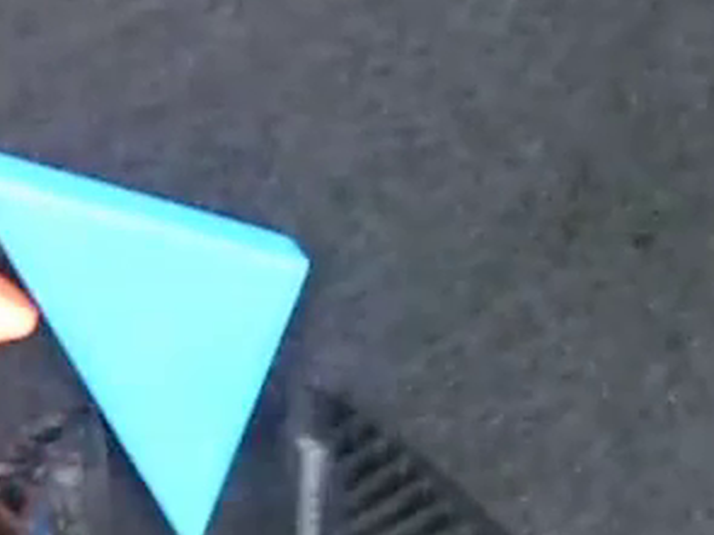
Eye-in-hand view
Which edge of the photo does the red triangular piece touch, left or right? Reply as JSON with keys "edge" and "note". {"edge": "left", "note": "the triangular piece is bright blue, not red"}
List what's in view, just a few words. blue triangle, fingertip, dark ridged part, grey surface
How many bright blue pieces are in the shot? There is one bright blue piece.
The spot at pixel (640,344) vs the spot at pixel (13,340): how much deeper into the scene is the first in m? 0.028 metres
